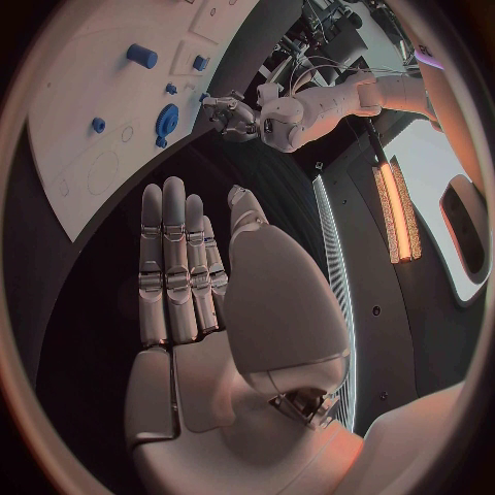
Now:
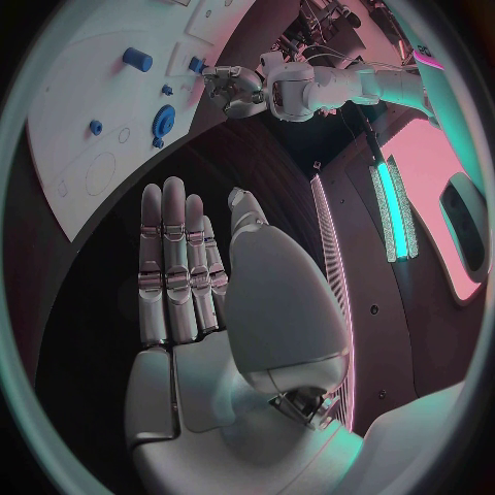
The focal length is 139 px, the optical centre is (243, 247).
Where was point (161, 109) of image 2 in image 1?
[165, 108]
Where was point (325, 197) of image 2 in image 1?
[327, 198]
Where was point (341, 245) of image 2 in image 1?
[343, 246]
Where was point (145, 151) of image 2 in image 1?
[149, 150]
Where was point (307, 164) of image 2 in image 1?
[309, 164]
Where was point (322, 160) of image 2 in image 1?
[324, 160]
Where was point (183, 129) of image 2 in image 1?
[186, 129]
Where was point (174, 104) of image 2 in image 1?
[178, 103]
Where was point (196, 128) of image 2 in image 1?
[199, 128]
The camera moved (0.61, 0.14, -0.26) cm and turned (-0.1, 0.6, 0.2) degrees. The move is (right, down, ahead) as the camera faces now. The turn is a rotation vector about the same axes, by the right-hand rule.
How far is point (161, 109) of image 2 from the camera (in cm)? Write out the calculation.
Match in image 1: (165, 108)
Lens distortion: too large to triangulate
Depth by eye ≈ 19.1 cm
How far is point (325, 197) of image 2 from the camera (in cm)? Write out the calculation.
Match in image 1: (327, 198)
Lens distortion: too large to triangulate
Depth by eye ≈ 216.1 cm
